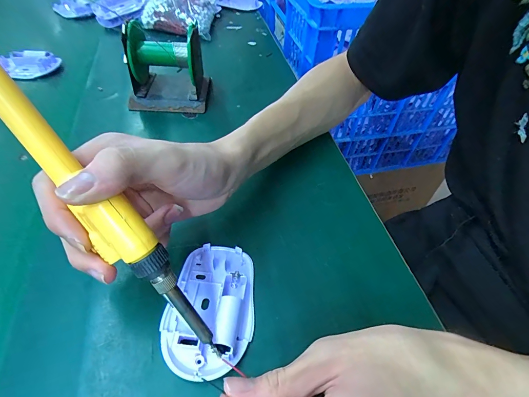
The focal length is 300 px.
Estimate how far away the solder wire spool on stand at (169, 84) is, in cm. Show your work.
Endpoints: (193, 23), (192, 115)
Actual size ≈ 11.6 cm
Size in the image = √((193 − 192)² + (115 − 23)²) = 92 px
Distance from the camera = focal length × actual size / size in the image = 300 × 11.6 / 92 = 37.8 cm
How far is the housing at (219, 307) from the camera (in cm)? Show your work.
Endpoints: (206, 243), (206, 380)
Actual size ≈ 9.9 cm
Size in the image = 380 − 243 = 137 px
Distance from the camera = focal length × actual size / size in the image = 300 × 9.9 / 137 = 21.7 cm
